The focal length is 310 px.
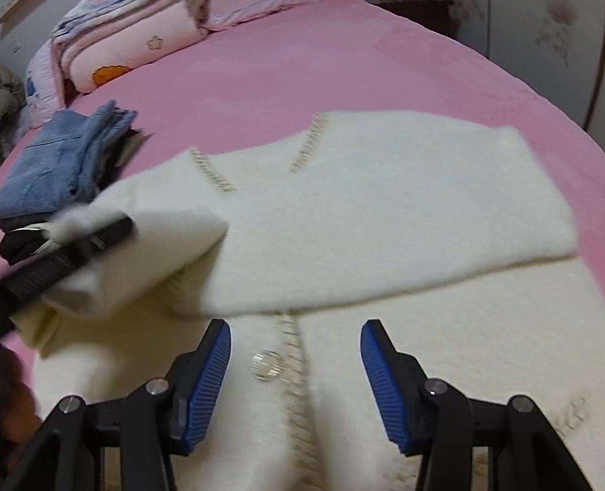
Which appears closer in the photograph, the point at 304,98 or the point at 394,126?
the point at 394,126

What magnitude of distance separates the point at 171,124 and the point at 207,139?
134mm

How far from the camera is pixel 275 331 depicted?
20.7 centimetres

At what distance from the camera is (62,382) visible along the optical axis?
19.8 centimetres

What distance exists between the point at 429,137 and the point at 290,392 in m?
0.28

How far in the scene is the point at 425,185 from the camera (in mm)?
258

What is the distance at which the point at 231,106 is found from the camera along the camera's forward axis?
48.4 cm

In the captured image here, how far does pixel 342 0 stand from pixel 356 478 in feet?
4.79

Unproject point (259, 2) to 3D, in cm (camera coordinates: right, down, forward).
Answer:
(-17.8, -104.9, 103.9)

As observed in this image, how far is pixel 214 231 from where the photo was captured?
0.26m

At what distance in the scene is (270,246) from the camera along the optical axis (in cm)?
25.3

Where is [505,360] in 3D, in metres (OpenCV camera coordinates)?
(0.126, 0.071, 0.154)

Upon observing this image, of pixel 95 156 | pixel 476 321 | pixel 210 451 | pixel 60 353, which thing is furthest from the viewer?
pixel 95 156

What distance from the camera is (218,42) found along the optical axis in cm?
89.0

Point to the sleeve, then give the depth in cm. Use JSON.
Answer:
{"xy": [151, 250], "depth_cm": 20.1}

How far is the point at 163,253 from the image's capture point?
21.0 cm

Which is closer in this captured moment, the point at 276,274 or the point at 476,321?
the point at 476,321

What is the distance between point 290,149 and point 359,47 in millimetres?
410
